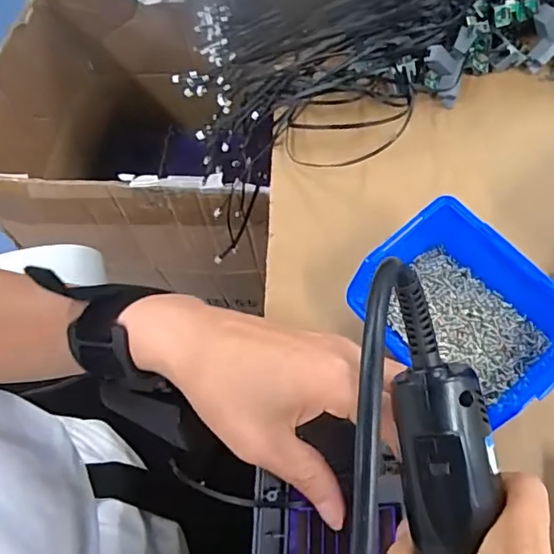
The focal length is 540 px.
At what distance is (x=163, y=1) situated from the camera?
807 mm

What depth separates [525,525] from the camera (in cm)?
19.1

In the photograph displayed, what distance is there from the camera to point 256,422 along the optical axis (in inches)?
9.89

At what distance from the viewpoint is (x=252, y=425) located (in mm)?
252

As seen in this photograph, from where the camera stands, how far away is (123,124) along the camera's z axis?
1.025m

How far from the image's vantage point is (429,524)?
0.206 meters

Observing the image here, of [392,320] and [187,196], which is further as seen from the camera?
[187,196]

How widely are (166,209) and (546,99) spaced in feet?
1.511

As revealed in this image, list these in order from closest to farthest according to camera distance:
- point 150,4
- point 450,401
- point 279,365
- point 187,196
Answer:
point 450,401 < point 279,365 < point 187,196 < point 150,4

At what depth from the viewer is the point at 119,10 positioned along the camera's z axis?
0.839 metres

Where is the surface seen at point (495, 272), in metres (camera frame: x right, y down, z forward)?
(0.128, -0.003, 0.304)

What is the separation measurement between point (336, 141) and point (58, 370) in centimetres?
22.9

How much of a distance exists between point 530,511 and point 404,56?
29.5 centimetres

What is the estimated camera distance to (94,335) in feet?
0.903

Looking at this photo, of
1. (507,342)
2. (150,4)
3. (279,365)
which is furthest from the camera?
(150,4)

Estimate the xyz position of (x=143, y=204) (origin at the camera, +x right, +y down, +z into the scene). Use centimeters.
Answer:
(-15.9, -9.0, 68.4)

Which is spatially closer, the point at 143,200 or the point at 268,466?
the point at 268,466

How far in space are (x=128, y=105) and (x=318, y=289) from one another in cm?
78.5

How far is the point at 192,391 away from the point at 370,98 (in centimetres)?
23.4

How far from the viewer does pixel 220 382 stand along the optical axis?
251mm

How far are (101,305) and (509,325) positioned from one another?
0.218m

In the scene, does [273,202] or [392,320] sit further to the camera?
[273,202]

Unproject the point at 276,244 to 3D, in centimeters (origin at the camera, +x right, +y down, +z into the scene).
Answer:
(0.1, -2.2, 35.5)
